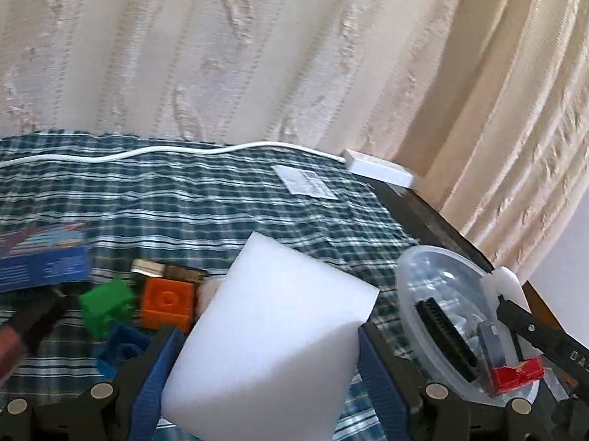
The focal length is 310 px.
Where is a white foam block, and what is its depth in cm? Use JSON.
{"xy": [272, 354], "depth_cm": 10.6}
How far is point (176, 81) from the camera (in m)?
0.37
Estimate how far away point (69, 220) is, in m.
0.25
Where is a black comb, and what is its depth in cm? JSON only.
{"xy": [445, 339], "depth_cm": 25.9}
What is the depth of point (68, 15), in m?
0.24
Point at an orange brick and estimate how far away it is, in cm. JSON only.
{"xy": [166, 303], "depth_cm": 20.3}
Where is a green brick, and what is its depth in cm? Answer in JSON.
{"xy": [105, 305], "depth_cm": 17.3}
